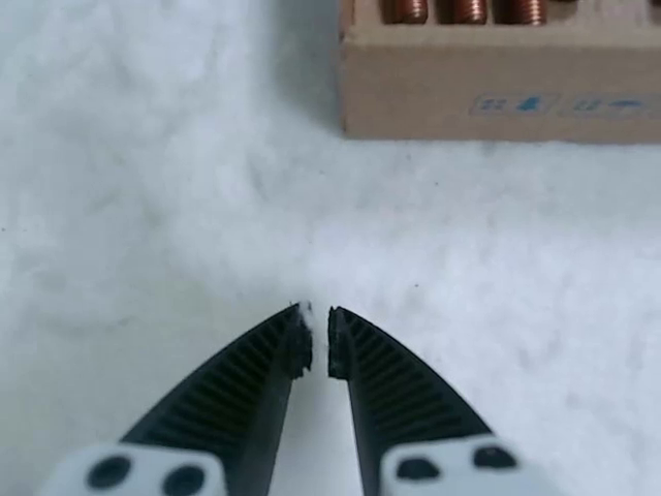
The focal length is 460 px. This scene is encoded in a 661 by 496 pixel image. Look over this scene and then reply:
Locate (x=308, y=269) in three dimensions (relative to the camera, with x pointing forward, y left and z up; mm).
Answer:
(172, 12, -8)

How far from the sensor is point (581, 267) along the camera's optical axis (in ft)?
0.54

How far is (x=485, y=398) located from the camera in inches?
6.35

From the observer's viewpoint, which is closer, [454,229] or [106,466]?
[106,466]

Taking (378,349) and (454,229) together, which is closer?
(378,349)

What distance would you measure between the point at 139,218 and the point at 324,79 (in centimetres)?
8.9

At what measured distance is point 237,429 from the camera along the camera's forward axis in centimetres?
9.0

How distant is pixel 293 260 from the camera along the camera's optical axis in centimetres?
17.3

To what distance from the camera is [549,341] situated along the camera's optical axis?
0.16m

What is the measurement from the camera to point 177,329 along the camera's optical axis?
169 mm

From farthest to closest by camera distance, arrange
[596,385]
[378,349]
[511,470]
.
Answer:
[596,385]
[378,349]
[511,470]

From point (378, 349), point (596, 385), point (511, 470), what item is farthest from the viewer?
point (596, 385)

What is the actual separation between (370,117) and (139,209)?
92 millimetres

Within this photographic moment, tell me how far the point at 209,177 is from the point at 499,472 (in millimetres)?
142

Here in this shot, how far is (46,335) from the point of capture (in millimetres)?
168

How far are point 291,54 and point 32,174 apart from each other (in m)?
0.11

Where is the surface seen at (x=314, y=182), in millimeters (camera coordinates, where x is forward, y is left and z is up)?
(177, 10, 25)

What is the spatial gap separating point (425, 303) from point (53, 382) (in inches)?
5.35

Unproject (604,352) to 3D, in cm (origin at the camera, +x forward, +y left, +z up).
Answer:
(16.1, -9.1, -3.6)

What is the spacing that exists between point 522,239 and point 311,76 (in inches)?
3.98

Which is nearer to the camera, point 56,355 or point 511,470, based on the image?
point 511,470

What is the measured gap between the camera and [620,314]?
0.16 m

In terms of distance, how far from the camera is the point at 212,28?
0.605 ft
